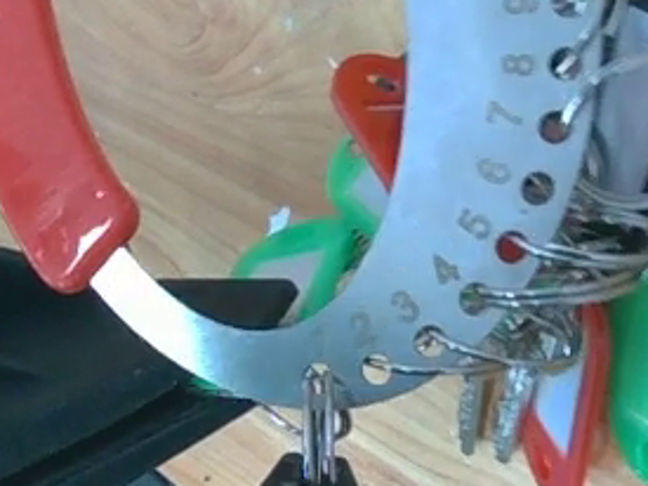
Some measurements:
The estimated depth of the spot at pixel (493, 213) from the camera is 0.141 m.
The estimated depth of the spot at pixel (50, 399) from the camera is 0.146 m.
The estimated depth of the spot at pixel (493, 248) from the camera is 0.142 m.
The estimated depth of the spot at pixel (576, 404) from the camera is 0.165 m.
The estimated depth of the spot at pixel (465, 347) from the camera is 0.146 m.
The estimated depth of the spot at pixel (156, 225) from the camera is 0.275 m.
